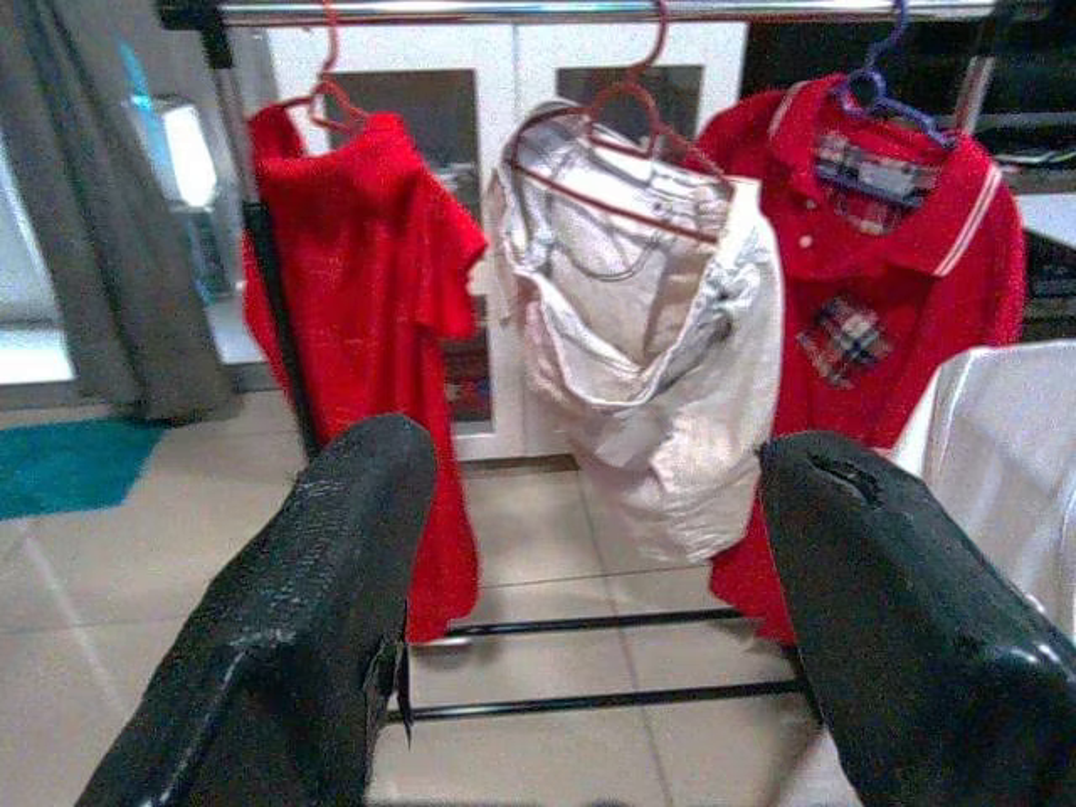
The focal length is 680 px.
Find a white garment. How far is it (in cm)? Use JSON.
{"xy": [651, 327], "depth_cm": 72.0}
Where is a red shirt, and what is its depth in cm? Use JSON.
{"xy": [379, 244], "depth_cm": 61.8}
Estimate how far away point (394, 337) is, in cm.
66.7
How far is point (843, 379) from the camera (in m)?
0.75
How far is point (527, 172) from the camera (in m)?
0.73
